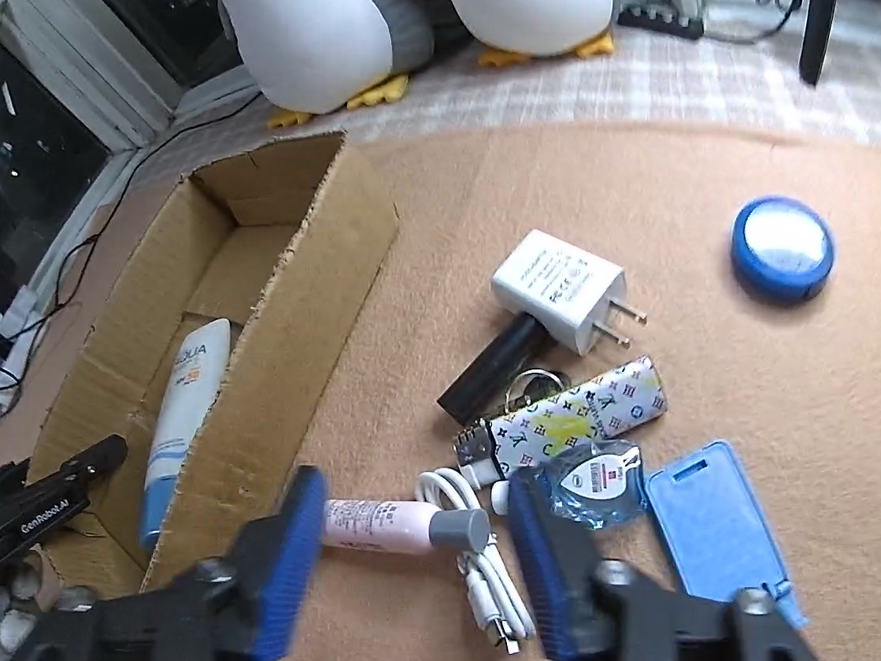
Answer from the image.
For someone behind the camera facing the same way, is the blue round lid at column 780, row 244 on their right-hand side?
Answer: yes
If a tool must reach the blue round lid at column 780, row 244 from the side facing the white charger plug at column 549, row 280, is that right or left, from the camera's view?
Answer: left
